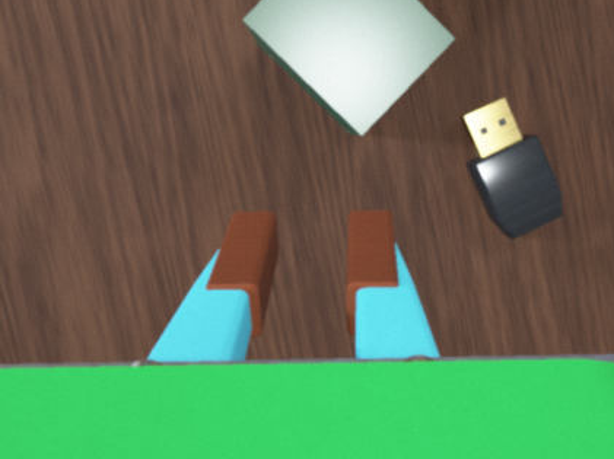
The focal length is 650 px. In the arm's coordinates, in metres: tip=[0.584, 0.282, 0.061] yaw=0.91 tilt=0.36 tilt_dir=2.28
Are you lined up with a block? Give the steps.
Block: pixel (347, 31)
Spot straight below the gripper: (312, 210)
Error right in the picture: about 0.007 m
Error up in the picture: about 0.041 m
Picture right, in the arm's axes = (cos(yaw), sin(yaw)) = (cos(0.91), sin(0.91)) = (0.614, 0.790)
Picture up, in the arm's axes = (-sin(yaw), cos(yaw)) = (-0.790, 0.614)
Move = error right * picture right + error up * picture up = 0.007 * (0.614, 0.790) + 0.041 * (-0.790, 0.614) = (-0.028, 0.031) m
New position = tip + move = (0.584, 0.282) + (-0.028, 0.031) = (0.556, 0.313) m
Length of the move = sqrt((-0.028)^2 + 0.031^2) = 0.042 m
Lined up (within 0.02 m)? 0.042 >= 0.02, so no
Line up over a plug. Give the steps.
Plug: pixel (511, 171)
Spot straight below the gripper: (312, 210)
Error right in the picture: about 0.050 m
Error up in the picture: about 0.010 m
Picture right, in the arm's axes = (cos(yaw), sin(yaw)) = (cos(0.91), sin(0.91)) = (0.614, 0.790)
Picture up, in the arm's axes = (-sin(yaw), cos(yaw)) = (-0.790, 0.614)
Move = error right * picture right + error up * picture up = 0.050 * (0.614, 0.790) + 0.010 * (-0.790, 0.614) = (0.023, 0.046) m
New position = tip + move = (0.584, 0.282) + (0.023, 0.046) = (0.607, 0.328) m
Length of the move = sqrt(0.023^2 + 0.046^2) = 0.051 m
Already lined up (within 0.02 m)? 0.051 >= 0.02, so no
